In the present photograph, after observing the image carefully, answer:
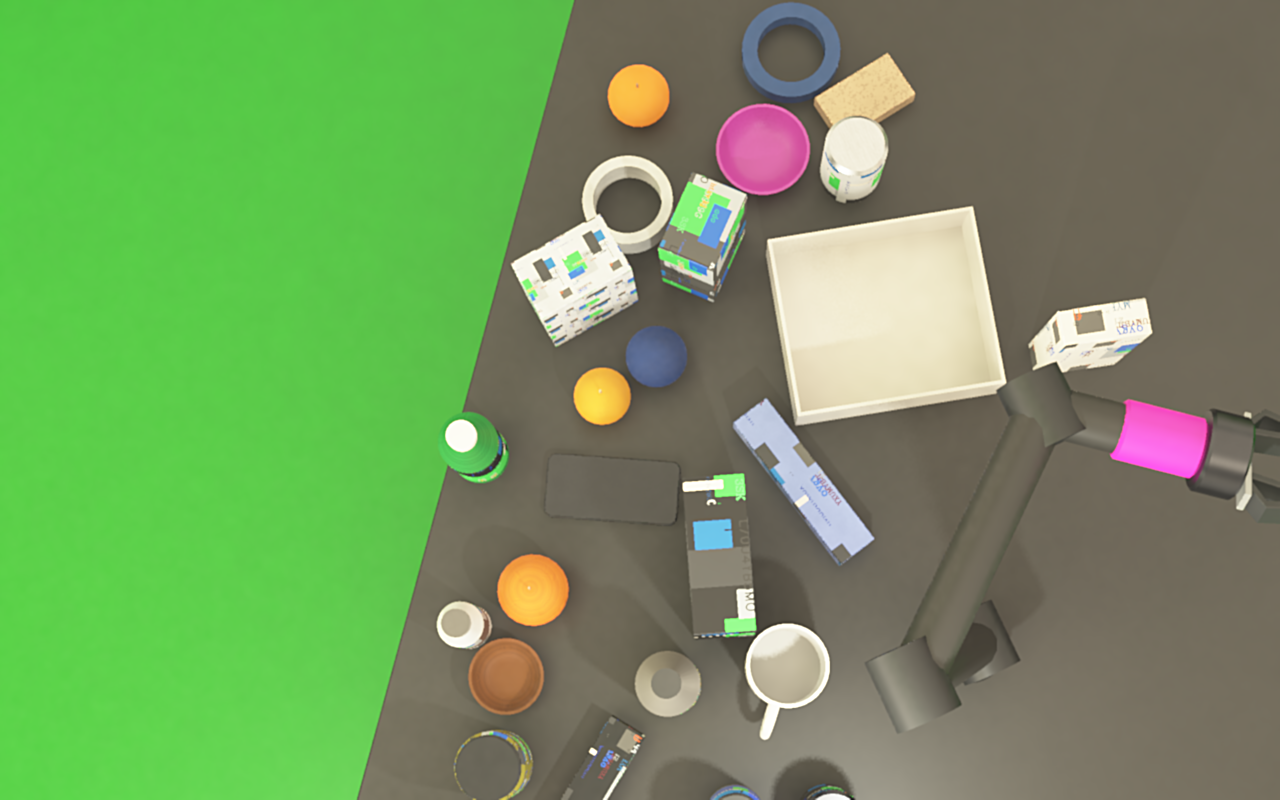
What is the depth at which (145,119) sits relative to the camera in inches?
117.97

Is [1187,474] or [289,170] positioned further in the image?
[289,170]

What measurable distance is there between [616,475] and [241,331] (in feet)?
3.512

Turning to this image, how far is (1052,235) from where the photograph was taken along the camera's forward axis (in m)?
2.094

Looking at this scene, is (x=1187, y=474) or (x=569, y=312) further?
(x=569, y=312)

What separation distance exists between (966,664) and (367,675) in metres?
1.316

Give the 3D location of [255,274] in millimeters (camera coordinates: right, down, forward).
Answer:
(-598, -195, 2951)

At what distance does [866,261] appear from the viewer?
2.096 m

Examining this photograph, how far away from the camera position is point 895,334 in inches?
81.97

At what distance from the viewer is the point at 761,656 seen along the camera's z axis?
2.034 m

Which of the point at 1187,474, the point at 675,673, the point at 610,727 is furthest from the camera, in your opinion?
the point at 610,727

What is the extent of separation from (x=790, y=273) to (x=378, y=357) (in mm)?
1006

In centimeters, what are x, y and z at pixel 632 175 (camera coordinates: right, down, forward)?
(-0.8, -25.0, 211.5)

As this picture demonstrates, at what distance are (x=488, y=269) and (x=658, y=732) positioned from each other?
1.094 m

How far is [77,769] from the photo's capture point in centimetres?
284.7

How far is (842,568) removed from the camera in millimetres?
2049

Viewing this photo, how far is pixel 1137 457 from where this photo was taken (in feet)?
5.611

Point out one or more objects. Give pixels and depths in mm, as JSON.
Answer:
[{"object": "mug", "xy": [786, 669], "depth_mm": 2031}]
